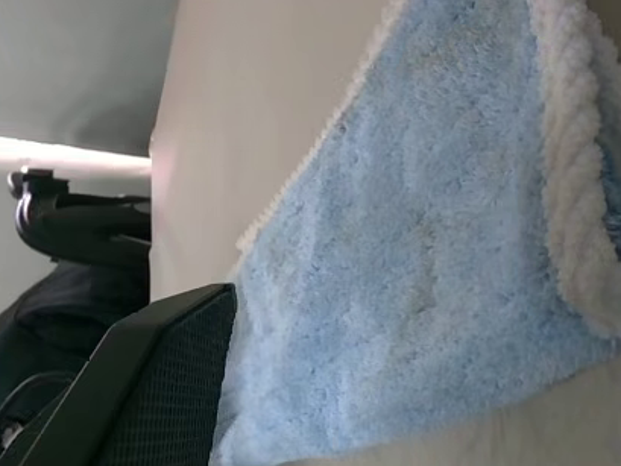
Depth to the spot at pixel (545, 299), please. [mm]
About 94 millimeters
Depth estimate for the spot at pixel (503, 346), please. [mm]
About 107 millimeters
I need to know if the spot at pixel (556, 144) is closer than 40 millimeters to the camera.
No
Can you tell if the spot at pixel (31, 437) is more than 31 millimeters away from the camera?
Yes
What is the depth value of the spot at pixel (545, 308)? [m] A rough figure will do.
About 0.09 meters
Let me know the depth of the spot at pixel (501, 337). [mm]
About 107 millimeters
